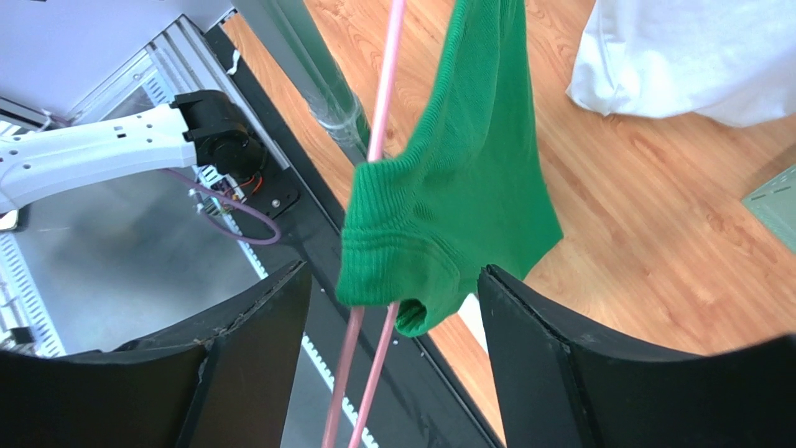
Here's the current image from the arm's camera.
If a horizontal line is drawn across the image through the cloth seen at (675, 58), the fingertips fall below it.
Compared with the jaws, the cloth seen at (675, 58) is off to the right.
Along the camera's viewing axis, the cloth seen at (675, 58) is 42 centimetres out.
